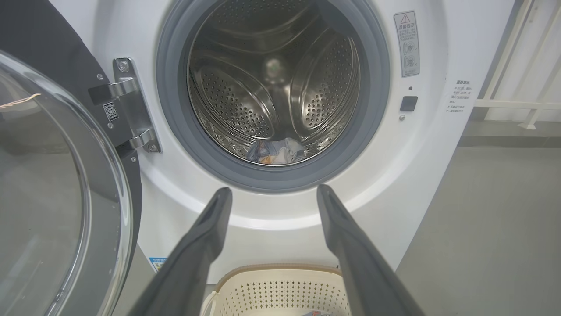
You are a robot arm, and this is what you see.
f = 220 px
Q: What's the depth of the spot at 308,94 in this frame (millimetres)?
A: Roughly 630 millimetres.
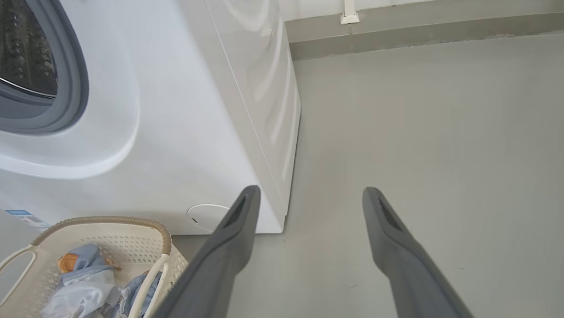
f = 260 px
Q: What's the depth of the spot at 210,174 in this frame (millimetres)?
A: Roughly 375 millimetres.
